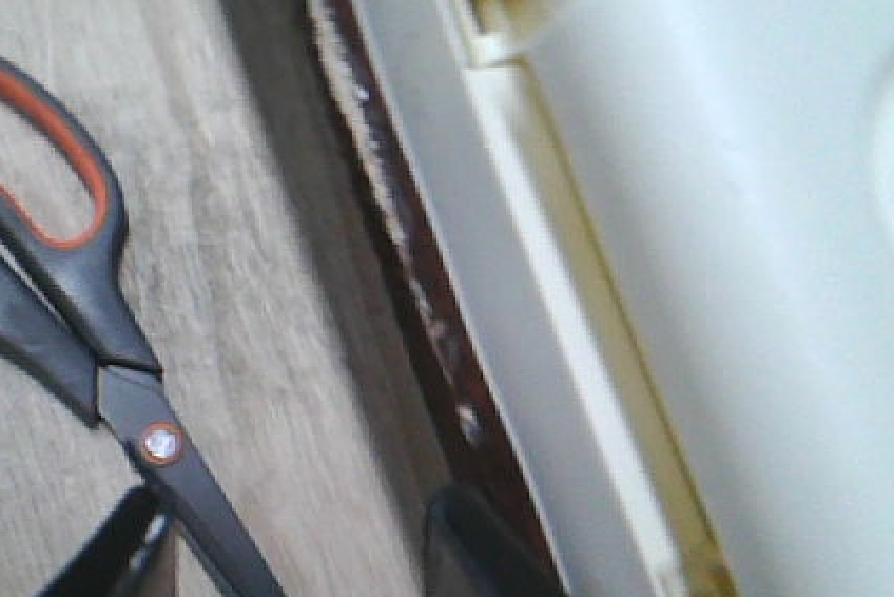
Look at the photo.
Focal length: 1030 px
The white plastic moulding at pixel (739, 214) sideways from the fingers: how far? Report lengths in meters. Count right as positive.
=> 0.067
tool tip to the scissors at pixel (32, 290), distance please
Report lengths in meters.
=> 0.160
How far forward, along the gripper's axis, is the white plastic moulding at pixel (739, 214) from the tips of the jaws? Report lengths in meters.
=> 0.061
